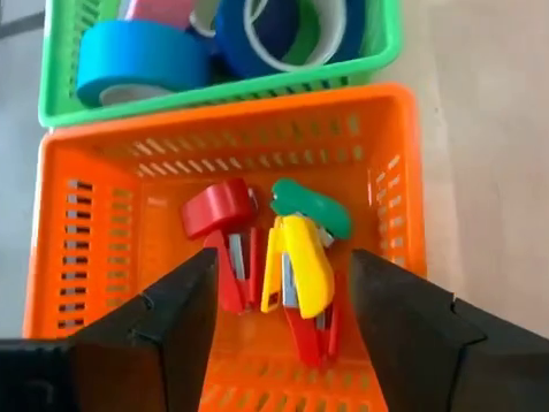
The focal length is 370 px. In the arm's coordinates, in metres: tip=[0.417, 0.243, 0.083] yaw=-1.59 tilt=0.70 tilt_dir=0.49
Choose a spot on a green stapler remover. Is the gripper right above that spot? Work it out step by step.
Green stapler remover: pixel (313, 205)
Where the gripper would land: (314, 280)
Offset right in the image: about -0.002 m
Offset up in the image: about 0.032 m
Image right, in the arm's axes = (cos(yaw), sin(yaw)) = (cos(-1.59), sin(-1.59)) = (-0.019, -1.000)
Image up, in the arm's axes = (-sin(yaw), cos(yaw)) = (1.000, -0.019)
Move = offset right * image right + offset up * image up = -0.002 * (-0.019, -1.000) + 0.032 * (1.000, -0.019) = (0.032, 0.001) m
Target = tip + move = (0.417, 0.243) + (0.032, 0.001) = (0.449, 0.244) m
Distance to move = sqrt(0.032^2 + 0.001^2) = 0.032 m
Lined up (within 0.02 m)? 0.032 >= 0.02, so no
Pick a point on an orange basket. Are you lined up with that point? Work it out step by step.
Orange basket: pixel (395, 170)
Where the gripper would land: (314, 280)
Offset right in the image: about 0.032 m
Offset up in the image: about 0.036 m
Image right, in the arm's axes = (cos(yaw), sin(yaw)) = (cos(-1.59), sin(-1.59)) = (-0.019, -1.000)
Image up, in the arm's axes = (-sin(yaw), cos(yaw)) = (1.000, -0.019)
Move = offset right * image right + offset up * image up = 0.032 * (-0.019, -1.000) + 0.036 * (1.000, -0.019) = (0.035, -0.033) m
Target = tip + move = (0.417, 0.243) + (0.035, -0.033) = (0.452, 0.210) m
Distance to move = sqrt(0.035^2 + (-0.033)^2) = 0.048 m
Lined up (within 0.02 m)? 0.048 >= 0.02, so no
